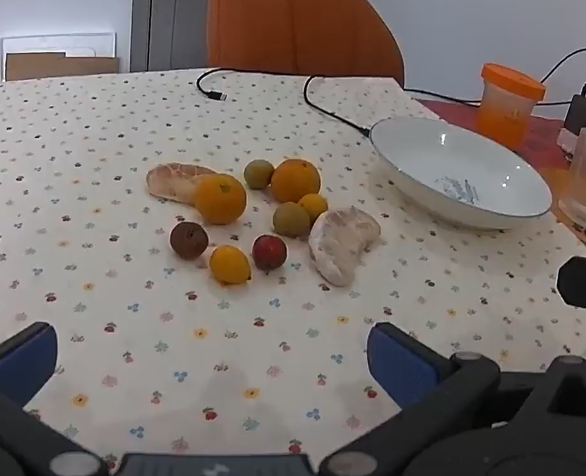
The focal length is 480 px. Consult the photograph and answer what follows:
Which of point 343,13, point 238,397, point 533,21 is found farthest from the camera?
point 533,21

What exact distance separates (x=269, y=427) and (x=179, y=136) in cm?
33.9

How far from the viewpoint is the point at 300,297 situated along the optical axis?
0.31 metres

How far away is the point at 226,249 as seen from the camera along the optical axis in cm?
30.9

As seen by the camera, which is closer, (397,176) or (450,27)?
(397,176)

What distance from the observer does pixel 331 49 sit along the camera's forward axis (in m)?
0.91

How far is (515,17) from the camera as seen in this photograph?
107.4 cm

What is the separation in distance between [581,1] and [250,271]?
3.493 feet

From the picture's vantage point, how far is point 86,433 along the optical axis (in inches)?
7.92

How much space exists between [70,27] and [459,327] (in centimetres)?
178.5

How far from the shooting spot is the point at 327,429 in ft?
0.76

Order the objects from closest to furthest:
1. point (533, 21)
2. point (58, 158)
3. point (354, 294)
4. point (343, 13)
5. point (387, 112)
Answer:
point (354, 294)
point (58, 158)
point (387, 112)
point (343, 13)
point (533, 21)

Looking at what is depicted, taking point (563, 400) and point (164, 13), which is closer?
point (563, 400)

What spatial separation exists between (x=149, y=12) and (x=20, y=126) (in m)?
1.41

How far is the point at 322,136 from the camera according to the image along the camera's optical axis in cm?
54.0

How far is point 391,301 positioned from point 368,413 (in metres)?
0.10

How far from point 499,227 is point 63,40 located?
1.72 meters

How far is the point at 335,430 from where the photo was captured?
232 millimetres

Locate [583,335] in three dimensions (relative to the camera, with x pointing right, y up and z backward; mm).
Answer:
(244, -81, -334)

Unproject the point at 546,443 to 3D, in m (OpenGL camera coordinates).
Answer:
(0.042, -0.033, -0.064)

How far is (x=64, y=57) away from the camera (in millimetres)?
1539

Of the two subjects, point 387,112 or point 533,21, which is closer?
point 387,112

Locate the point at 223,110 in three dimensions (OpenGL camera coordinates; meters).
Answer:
(-0.083, 0.155, -0.556)
